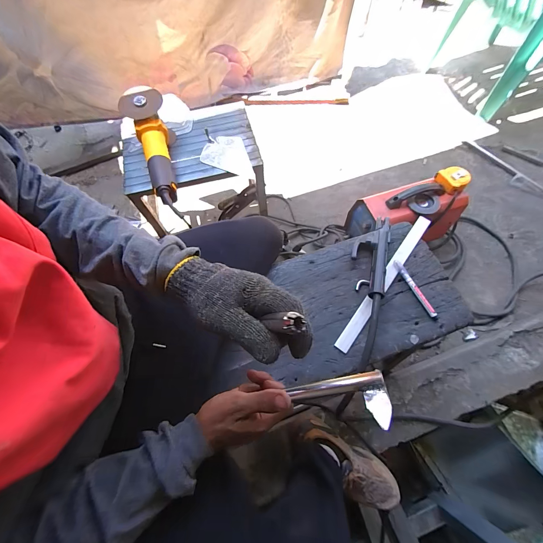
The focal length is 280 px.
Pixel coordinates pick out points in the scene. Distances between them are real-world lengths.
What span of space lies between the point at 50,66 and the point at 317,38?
1.09 meters

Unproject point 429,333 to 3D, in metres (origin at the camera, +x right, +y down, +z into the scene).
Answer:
(0.297, 0.117, 0.520)

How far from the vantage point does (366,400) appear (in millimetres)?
308

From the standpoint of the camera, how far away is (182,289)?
301 mm

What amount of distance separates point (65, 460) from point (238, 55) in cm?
153.9

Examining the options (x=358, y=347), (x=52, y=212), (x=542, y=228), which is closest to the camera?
(x=52, y=212)

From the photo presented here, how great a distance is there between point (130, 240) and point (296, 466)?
1.673 feet

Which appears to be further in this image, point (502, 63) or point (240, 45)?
point (502, 63)

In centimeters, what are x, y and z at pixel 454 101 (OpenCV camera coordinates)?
(90.0, -83.4, 135.5)

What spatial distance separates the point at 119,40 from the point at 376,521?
1.85m

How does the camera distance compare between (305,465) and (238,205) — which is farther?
(238,205)

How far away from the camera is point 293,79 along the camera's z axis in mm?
1401

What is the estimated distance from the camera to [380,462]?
2.209 ft

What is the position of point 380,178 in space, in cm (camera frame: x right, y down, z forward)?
(46.6, -39.6, 117.7)

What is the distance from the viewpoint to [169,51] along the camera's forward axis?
3.831 ft

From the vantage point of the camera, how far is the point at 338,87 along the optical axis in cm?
142.1

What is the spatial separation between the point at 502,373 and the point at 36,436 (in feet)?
3.25

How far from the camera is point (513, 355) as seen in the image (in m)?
0.79

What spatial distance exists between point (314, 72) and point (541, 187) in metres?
1.14

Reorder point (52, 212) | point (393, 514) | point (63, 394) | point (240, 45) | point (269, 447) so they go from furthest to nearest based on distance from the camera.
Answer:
point (240, 45), point (393, 514), point (269, 447), point (52, 212), point (63, 394)

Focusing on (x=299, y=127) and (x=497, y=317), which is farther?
(x=299, y=127)

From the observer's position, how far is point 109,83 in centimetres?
113.9

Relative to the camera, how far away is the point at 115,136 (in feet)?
4.31
